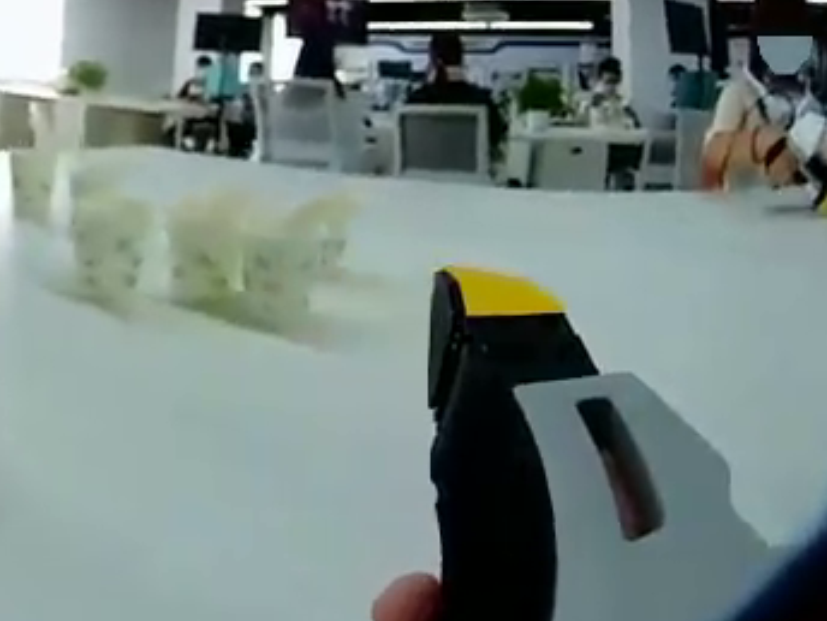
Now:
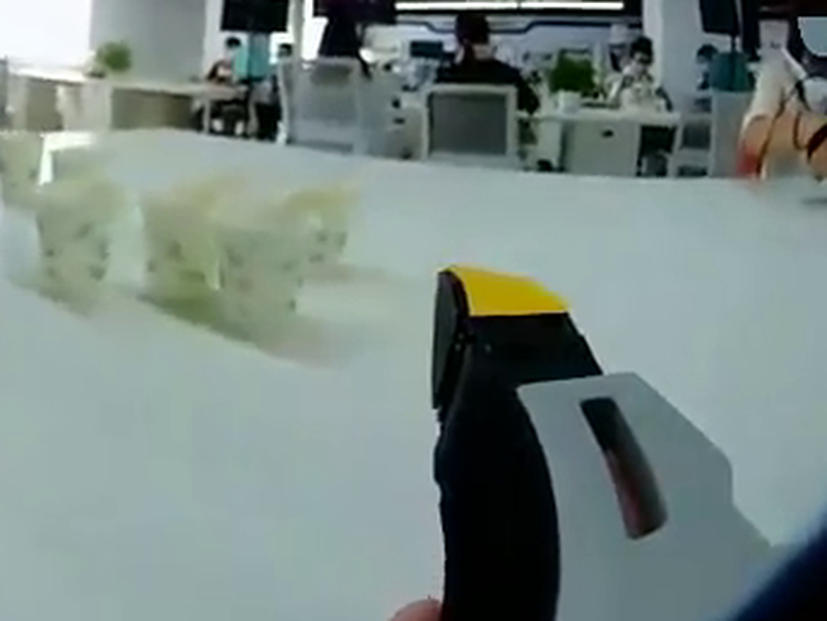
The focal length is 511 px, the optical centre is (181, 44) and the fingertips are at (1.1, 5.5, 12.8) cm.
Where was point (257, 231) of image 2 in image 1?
[280, 238]
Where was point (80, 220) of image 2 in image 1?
[118, 232]
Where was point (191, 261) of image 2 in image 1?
[219, 267]
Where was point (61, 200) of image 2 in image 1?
[100, 214]
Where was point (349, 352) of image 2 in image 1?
[349, 351]
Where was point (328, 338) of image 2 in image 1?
[332, 337]
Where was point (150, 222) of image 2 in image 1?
[175, 234]
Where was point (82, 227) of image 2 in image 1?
[121, 239]
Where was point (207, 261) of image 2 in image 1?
[230, 267]
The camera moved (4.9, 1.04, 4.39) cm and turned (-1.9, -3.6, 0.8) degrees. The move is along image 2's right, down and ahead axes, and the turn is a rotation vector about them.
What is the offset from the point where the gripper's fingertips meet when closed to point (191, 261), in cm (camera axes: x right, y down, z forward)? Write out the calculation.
Match in image 1: (219, 267)
Lens distortion: small
Without the rotation = (219, 267) rotated by (1.9, 3.6, -0.8) degrees = (254, 248)
Disparity in x = 254 - 191 = 63 px
Pixels from centre = 254 - 181 = 73 px
Depth = (focal length × move right - pixels from centre × move ahead) / disparity = (511 × 4.9 - 73 × 4.39) / 63 = (2503.9 - 320.47) / 63 = 2183.43 / 63 = 34.7 cm
Right of the camera ≈ 0.7 cm
Down from the camera ≈ 15.7 cm
Offset = (right, down, depth) - fingertips = (0.7, 15.7, 34.7) - (1.1, 5.5, 12.8) = (-0.4, 10.2, 21.9) cm
If I closed now, would that point be between the fingertips? no
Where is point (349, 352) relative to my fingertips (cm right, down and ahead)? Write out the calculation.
Match in image 1: (349, 351)
Lens distortion: too large to triangulate
Depth ≈ 27.5 cm
Right of the camera ≈ 10.9 cm
Down from the camera ≈ 20.1 cm
Offset = (right, down, depth) - fingertips = (10.9, 20.1, 27.5) - (1.1, 5.5, 12.8) = (9.8, 14.6, 14.7) cm
If I closed now, would that point be between the fingertips? no
